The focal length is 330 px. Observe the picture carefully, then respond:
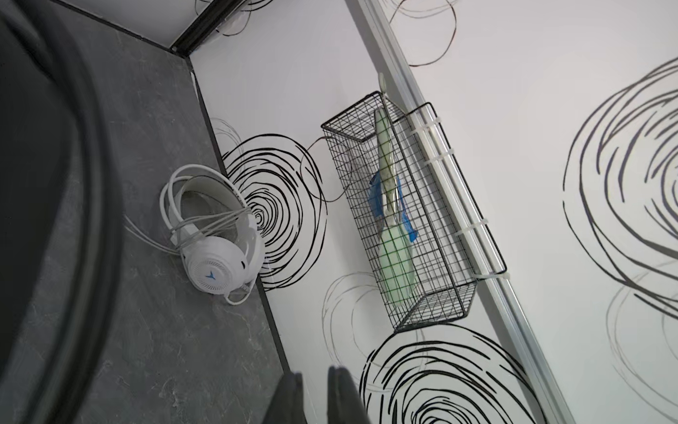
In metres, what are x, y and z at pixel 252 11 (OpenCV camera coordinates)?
(-0.199, -0.428, 0.716)

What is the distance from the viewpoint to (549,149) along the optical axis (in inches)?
19.15

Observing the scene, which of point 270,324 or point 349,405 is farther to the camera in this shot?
point 270,324

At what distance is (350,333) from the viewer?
2.086 ft

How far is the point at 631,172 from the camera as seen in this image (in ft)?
1.477

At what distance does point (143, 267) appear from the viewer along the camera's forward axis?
466 millimetres

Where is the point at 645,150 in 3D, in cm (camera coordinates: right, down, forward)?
(38.6, -7.5, 44.3)

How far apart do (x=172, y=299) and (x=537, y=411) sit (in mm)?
560

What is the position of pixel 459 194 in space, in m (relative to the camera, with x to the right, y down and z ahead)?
(0.179, -0.026, 0.506)

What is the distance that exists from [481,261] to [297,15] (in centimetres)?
56.7

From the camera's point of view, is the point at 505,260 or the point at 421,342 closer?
the point at 505,260

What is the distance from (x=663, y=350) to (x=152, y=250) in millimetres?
700

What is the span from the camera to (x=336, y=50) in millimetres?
630

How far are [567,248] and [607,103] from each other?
188 millimetres

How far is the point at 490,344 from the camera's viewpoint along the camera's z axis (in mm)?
536

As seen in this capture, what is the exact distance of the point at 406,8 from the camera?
569mm

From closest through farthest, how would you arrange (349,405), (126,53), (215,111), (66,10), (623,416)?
(349,405) < (623,416) < (66,10) < (126,53) < (215,111)

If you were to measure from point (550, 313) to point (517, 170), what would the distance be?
7.70 inches

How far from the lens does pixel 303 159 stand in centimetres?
67.2

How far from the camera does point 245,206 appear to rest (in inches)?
24.58

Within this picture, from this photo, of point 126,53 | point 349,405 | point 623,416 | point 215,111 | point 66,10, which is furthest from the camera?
point 215,111

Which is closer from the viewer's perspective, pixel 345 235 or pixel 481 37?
pixel 481 37

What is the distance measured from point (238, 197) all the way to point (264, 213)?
0.091 meters
